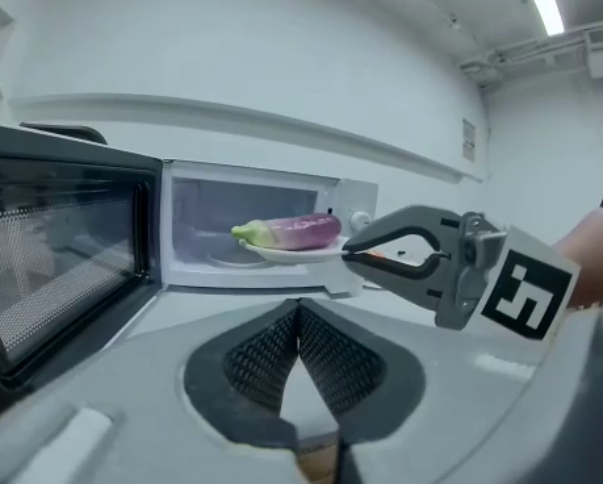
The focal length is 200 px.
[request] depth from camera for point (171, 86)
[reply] 905 mm
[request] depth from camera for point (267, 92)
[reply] 1122 mm
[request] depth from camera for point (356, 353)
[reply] 72 mm
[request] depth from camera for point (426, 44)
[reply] 1434 mm
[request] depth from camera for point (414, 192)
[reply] 1972 mm
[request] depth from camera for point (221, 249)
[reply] 497 mm
